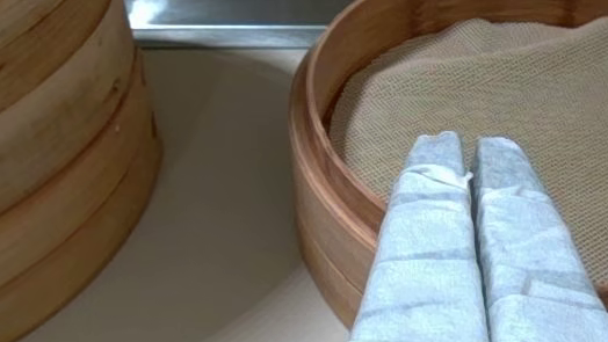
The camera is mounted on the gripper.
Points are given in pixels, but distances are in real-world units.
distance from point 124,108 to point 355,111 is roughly 11 cm
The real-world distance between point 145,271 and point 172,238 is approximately 2 cm.
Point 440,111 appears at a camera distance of 37 cm.
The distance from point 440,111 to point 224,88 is 16 cm.
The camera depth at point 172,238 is 39 cm.
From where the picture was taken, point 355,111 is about 36 cm away.
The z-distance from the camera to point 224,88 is 47 cm.
